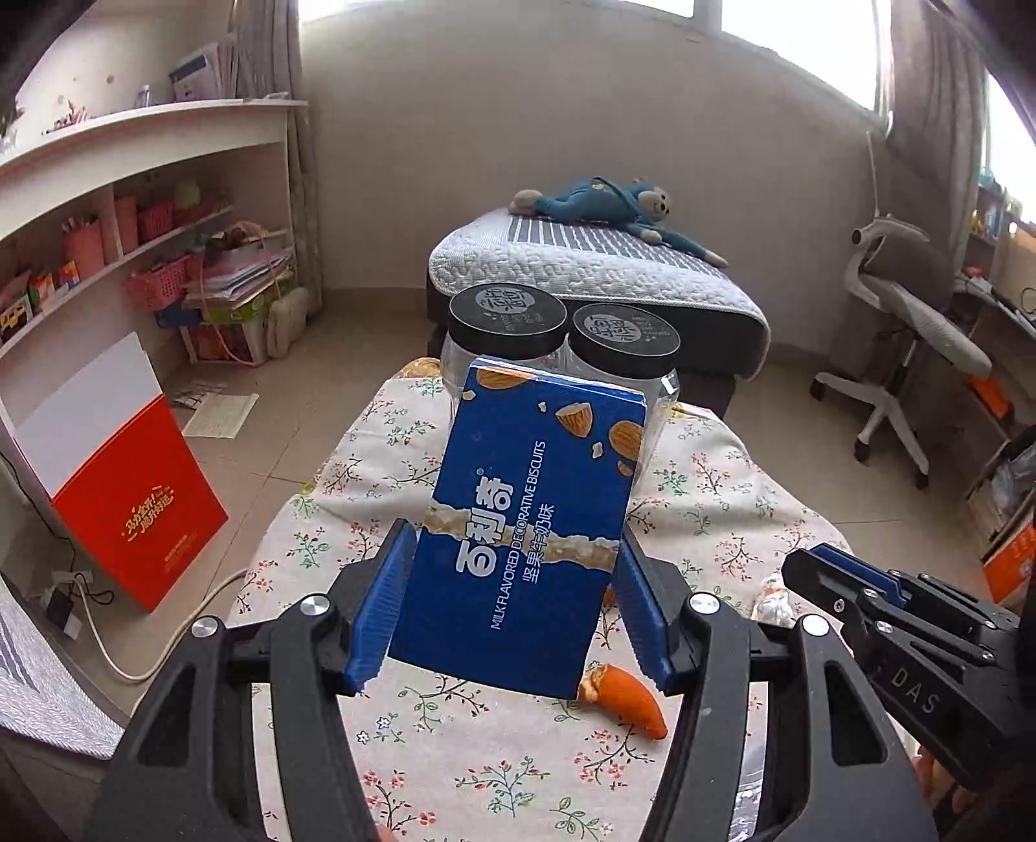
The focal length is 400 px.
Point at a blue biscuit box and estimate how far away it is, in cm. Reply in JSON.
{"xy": [531, 518], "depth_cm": 10.4}
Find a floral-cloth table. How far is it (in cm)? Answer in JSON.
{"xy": [712, 492], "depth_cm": 37.7}
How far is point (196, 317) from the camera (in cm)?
83.3
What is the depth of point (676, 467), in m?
0.394
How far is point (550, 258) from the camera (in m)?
0.560
